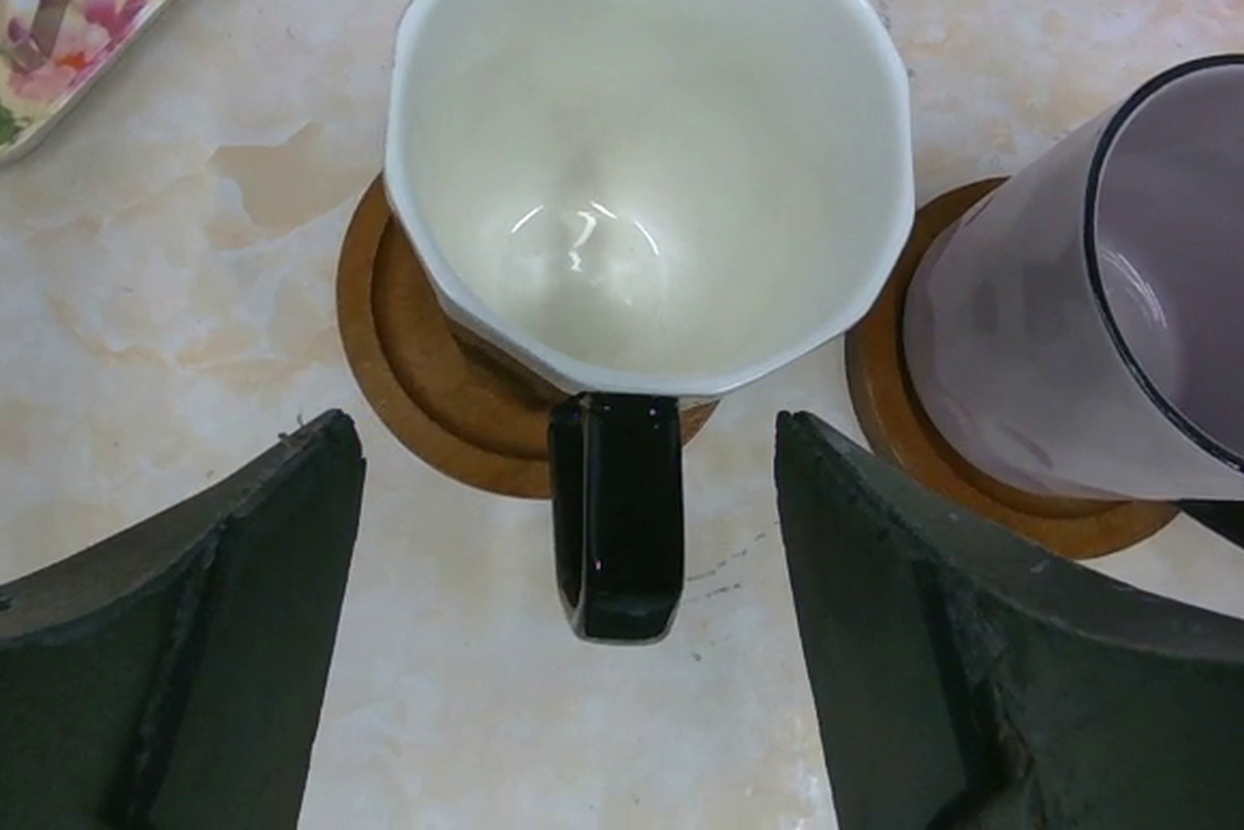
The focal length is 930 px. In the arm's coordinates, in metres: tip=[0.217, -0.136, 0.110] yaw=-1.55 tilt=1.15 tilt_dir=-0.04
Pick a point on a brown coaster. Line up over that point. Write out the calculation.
Brown coaster: pixel (1082, 529)
Where the gripper would land: (566, 436)
Gap right in the image: about 0.151 m
Gap up in the image: about -0.009 m
Image right, in the arm's axes = (cos(yaw), sin(yaw)) = (cos(-1.55), sin(-1.55)) = (0.021, -1.000)
Image up, in the arm's axes = (-sin(yaw), cos(yaw)) = (1.000, 0.021)
Move = gap right * image right + gap up * image up = 0.151 * (0.021, -1.000) + (-0.009) * (1.000, 0.021) = (-0.006, -0.151) m
New position = tip + move = (0.217, -0.136) + (-0.006, -0.151) = (0.211, -0.287) m
Distance to move = sqrt((-0.006)^2 + (-0.151)^2) = 0.151 m
Already lined up (within 0.02 m)? 0.151 >= 0.02, so no
